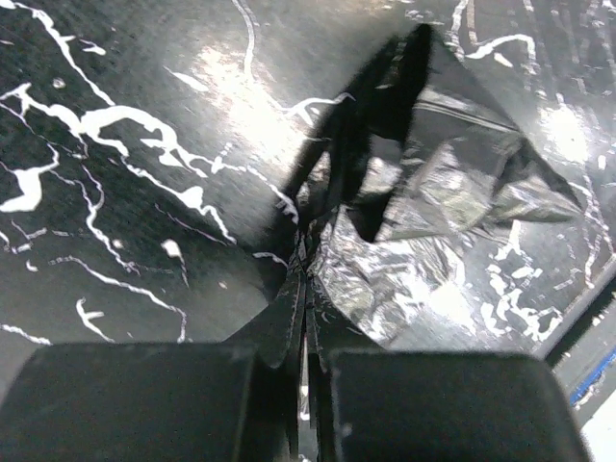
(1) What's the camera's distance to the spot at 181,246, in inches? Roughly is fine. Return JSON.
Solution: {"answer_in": 6}
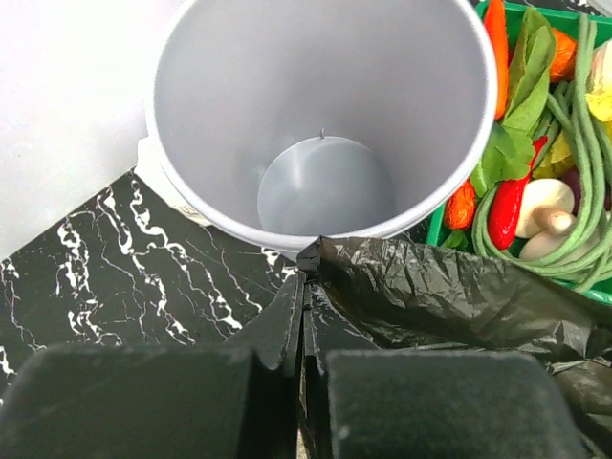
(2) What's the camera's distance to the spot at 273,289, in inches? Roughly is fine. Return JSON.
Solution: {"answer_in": 20}
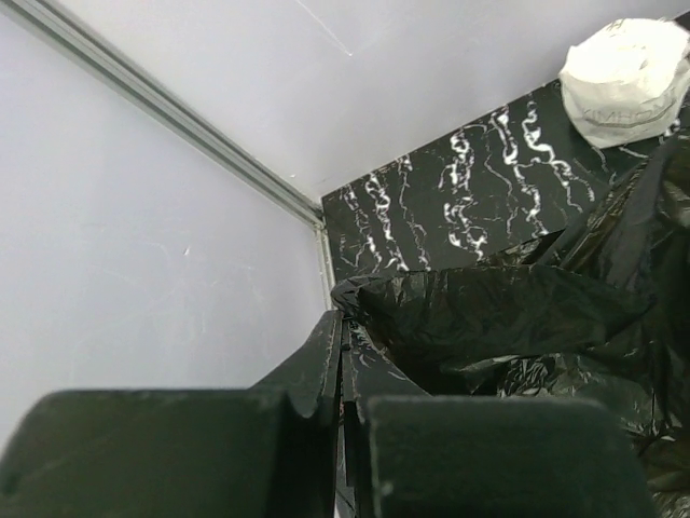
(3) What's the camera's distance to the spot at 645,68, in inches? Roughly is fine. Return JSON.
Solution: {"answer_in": 19}
